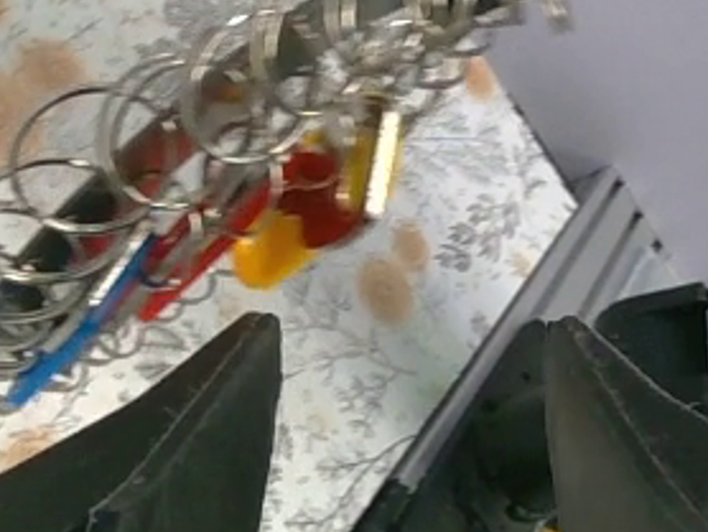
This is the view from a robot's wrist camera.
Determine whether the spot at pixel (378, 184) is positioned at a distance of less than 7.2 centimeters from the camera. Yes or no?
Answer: no
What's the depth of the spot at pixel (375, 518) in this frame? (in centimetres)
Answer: 46.9 centimeters
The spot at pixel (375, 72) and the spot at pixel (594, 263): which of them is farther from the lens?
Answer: the spot at pixel (594, 263)
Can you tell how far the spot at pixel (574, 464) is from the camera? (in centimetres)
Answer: 12.0 centimeters
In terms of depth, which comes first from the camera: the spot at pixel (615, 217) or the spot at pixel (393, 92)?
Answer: the spot at pixel (393, 92)
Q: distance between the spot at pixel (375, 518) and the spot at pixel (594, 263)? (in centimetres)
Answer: 30.5 centimeters
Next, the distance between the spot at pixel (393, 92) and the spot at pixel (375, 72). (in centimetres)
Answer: 0.5 centimeters
